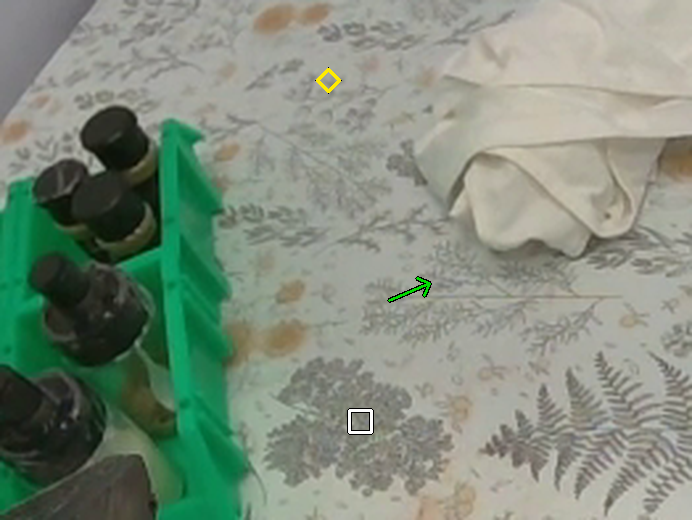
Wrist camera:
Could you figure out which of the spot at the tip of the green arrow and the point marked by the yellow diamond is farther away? point marked by the yellow diamond
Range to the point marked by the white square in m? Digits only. 0.616
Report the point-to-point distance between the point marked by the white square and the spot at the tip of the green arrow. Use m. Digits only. 0.105
